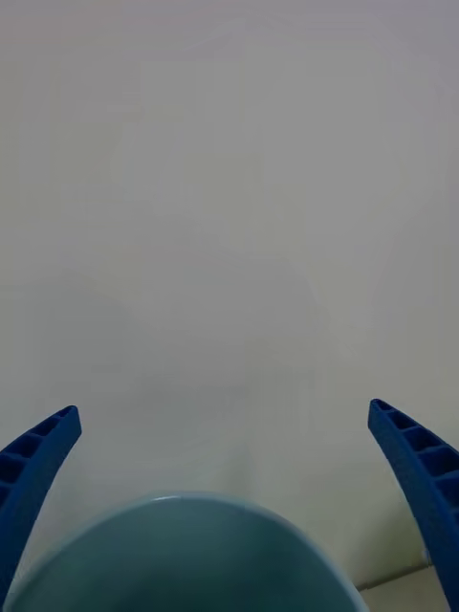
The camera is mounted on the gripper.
Prompt: How far is pixel (210, 515) from me, looking through this camera in cm? Roughly is fine.
Response: 21 cm

Prompt: what is distance of pixel (16, 225) to the camera
Give it in cm. Roughly is fine.
Response: 16 cm

Prompt: Tell me if pixel (25, 384) is farther away than pixel (322, 349). (yes/no)
Response: No

Prompt: Of the two, pixel (52, 340) and pixel (430, 295), which one is farther back?
Response: Pixel (430, 295)

Prompt: Find the depth of pixel (326, 217). Give it in cm. Roughly is fine.
Response: 20 cm

Prompt: Determine the distance from pixel (322, 349) to pixel (16, 225). Give it in cm. Roughly is fine.
Response: 18 cm

